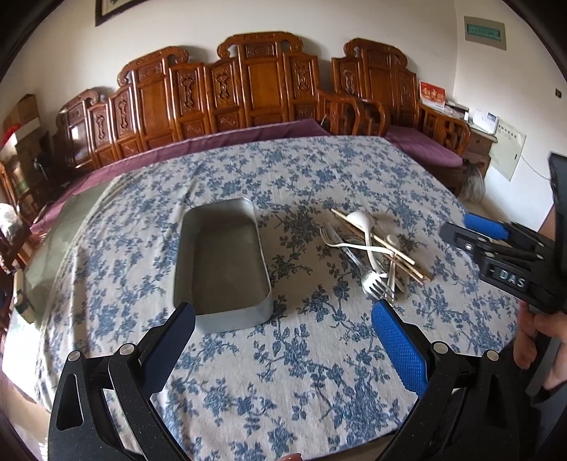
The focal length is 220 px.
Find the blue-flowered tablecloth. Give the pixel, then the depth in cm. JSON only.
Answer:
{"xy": [284, 372], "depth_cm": 22.2}

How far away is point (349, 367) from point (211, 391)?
0.549 ft

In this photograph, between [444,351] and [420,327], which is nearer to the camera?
[444,351]

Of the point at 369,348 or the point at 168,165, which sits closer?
the point at 369,348

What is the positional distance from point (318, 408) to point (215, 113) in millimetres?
1420

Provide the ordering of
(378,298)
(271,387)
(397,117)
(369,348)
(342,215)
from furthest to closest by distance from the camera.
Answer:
(397,117) → (342,215) → (378,298) → (369,348) → (271,387)

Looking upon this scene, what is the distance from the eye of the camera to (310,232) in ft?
1.252

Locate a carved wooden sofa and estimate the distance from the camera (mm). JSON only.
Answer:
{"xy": [255, 96], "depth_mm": 1109}

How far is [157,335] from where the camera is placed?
0.079m

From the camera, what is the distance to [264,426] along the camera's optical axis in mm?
175

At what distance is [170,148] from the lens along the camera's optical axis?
1.061m

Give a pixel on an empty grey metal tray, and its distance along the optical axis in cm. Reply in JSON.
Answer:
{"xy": [223, 262], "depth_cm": 34.1}

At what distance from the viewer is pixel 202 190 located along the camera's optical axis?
497 millimetres

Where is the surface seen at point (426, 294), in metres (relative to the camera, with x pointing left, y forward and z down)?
(-0.223, 0.279, 0.082)

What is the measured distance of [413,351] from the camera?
68mm

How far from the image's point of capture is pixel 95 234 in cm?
40.9

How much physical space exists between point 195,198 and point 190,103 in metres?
1.013

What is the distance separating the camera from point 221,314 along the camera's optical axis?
22.6 cm

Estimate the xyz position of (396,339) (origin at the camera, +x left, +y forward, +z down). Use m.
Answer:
(-0.052, 0.084, 0.046)

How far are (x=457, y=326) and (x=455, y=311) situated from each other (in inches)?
1.05
